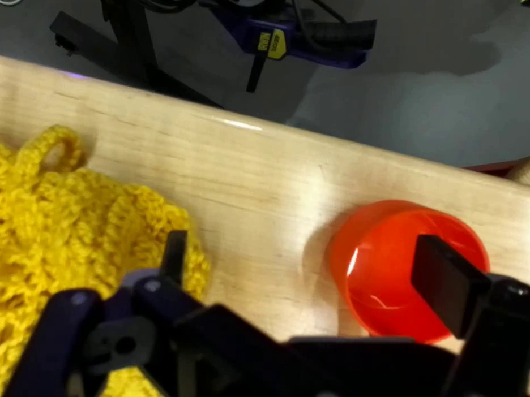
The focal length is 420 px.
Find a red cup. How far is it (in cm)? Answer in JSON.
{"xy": [369, 281], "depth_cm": 21.1}
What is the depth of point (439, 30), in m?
1.38
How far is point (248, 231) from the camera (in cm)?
21.8
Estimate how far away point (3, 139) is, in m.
0.21
